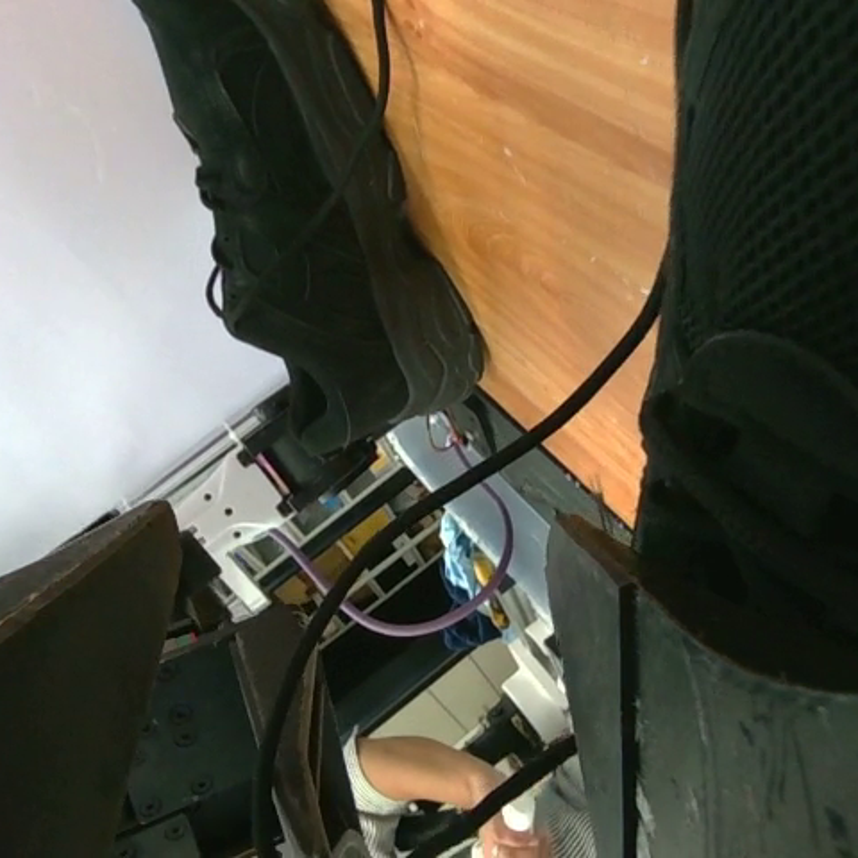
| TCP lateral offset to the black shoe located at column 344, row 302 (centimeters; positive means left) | 2 |
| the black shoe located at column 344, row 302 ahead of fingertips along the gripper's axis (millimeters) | 214 |
